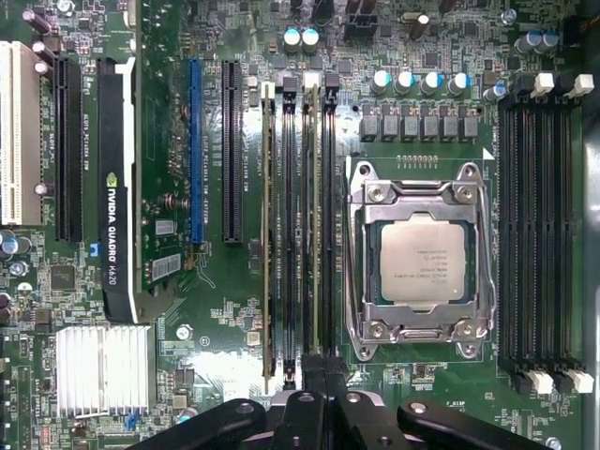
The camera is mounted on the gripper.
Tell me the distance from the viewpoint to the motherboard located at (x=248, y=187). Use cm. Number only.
19.0
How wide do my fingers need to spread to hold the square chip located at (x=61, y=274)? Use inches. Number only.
0.5
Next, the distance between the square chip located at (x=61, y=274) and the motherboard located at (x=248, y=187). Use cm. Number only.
10.5
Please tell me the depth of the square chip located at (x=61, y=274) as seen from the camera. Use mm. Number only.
186
